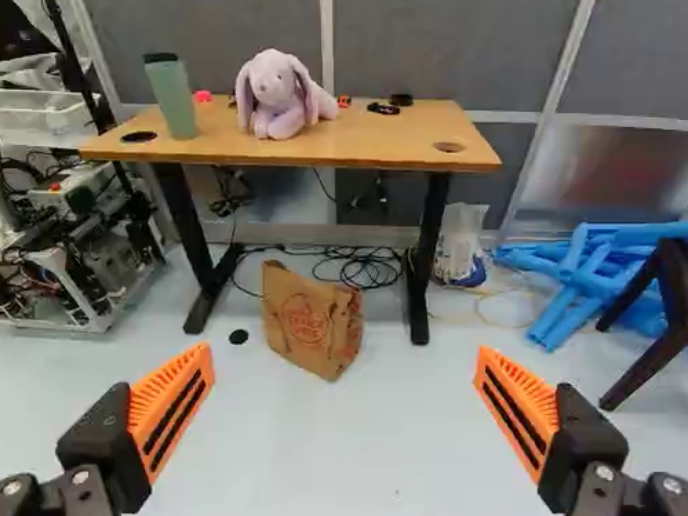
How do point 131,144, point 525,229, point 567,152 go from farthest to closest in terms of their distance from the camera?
point 525,229 → point 567,152 → point 131,144

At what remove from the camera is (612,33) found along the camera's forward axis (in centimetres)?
114.5

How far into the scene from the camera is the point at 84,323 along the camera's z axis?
118.2 cm

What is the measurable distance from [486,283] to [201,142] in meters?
1.282

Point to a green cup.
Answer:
[171, 94]

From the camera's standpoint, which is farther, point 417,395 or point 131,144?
point 417,395

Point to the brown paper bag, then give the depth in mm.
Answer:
(313, 329), 1075 mm

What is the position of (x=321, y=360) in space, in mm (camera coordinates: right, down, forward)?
(-74, 348, 1088)

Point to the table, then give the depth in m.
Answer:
(379, 148), 0.864 m

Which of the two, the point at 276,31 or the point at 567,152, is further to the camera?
the point at 567,152

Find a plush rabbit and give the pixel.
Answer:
[280,94]

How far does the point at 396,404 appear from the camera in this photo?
1028 millimetres

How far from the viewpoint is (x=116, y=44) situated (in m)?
1.255

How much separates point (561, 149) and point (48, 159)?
6.468ft

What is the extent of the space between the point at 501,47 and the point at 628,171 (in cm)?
81.9

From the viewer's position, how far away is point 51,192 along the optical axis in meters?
1.058

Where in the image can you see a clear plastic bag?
(461,242)

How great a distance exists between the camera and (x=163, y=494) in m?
0.822

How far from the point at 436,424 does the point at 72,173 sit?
1.472 m

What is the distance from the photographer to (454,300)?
1.426 meters

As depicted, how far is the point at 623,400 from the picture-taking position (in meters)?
1.033

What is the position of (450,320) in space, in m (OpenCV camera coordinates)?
(0.437, 0.261, 1.331)
